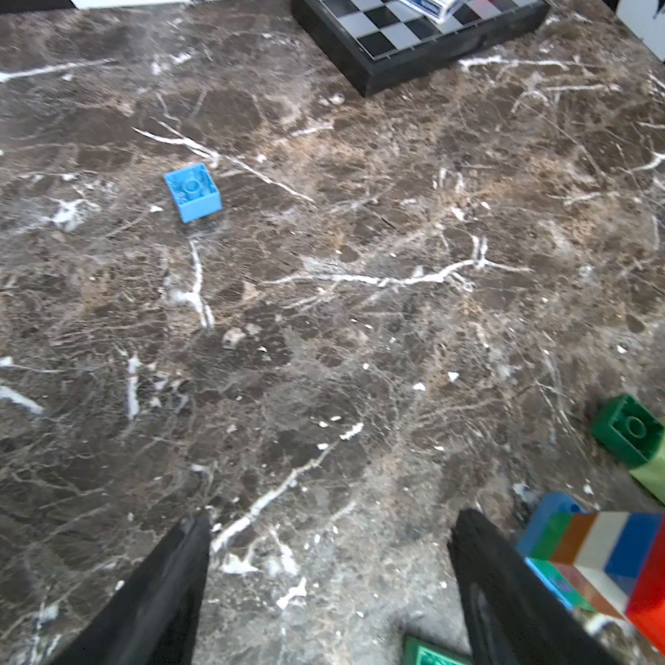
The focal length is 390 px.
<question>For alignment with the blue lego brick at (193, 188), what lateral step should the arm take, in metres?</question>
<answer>left: 0.104m</answer>
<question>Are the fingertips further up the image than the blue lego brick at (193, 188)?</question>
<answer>no</answer>
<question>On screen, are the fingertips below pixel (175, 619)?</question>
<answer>no</answer>
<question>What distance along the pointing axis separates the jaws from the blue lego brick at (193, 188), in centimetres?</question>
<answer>25.2cm</answer>
